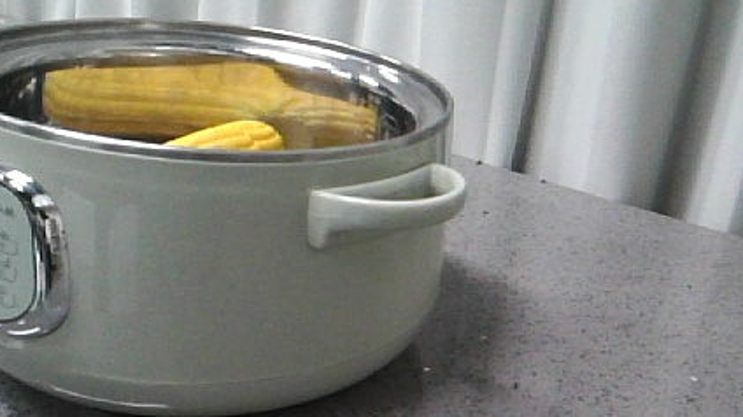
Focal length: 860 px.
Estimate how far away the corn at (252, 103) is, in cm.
43.8
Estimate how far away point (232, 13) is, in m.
0.859
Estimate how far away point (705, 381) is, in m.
0.483
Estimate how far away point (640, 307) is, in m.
0.559
